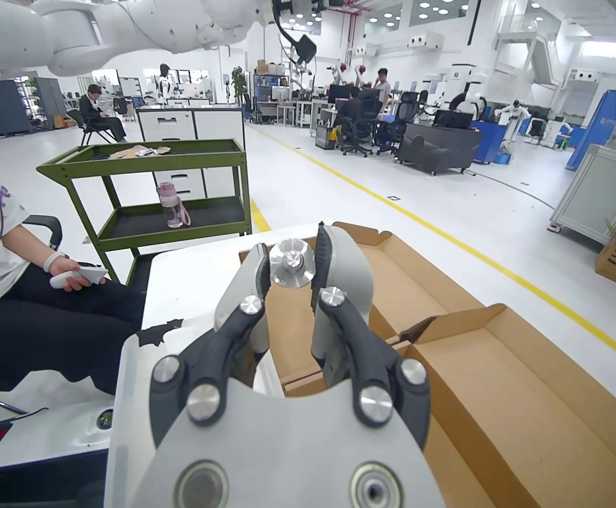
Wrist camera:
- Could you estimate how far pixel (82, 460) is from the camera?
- 17.2 in
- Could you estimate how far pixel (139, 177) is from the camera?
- 110.3 in
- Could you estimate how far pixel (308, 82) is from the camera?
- 219.5 in
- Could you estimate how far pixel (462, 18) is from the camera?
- 172.1 in
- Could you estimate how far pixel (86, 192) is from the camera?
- 94.1 in
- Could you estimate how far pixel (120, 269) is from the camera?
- 56.4 in
